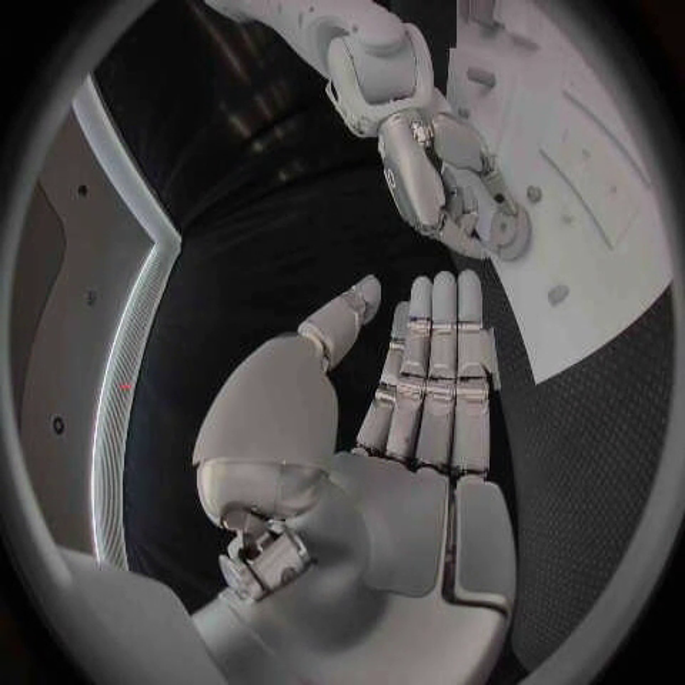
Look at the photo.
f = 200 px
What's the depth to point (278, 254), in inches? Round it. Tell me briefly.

Point (278, 254) sits 41 in from the camera.

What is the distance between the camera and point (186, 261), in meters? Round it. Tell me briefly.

The distance from the camera to point (186, 261) is 1.30 m.

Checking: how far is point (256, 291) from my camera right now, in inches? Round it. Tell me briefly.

Seen from the camera, point (256, 291) lies at a depth of 37 in.

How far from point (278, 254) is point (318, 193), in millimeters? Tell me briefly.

Taking depth into account, point (318, 193) and point (278, 254) are 531 mm apart.

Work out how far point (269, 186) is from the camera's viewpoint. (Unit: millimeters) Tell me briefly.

The distance between the lens and point (269, 186) is 1277 mm.

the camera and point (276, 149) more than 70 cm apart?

Yes

